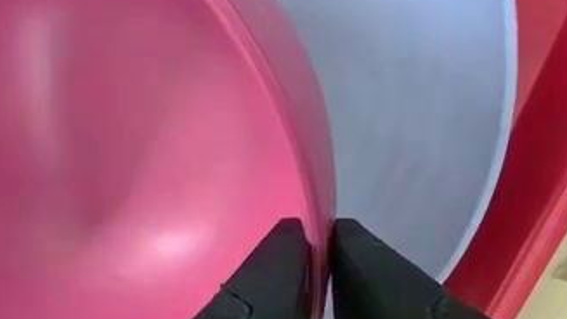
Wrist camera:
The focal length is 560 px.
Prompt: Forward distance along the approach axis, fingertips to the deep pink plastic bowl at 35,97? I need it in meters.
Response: 0.051 meters or so.

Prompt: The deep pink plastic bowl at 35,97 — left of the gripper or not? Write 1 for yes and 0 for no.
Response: 1

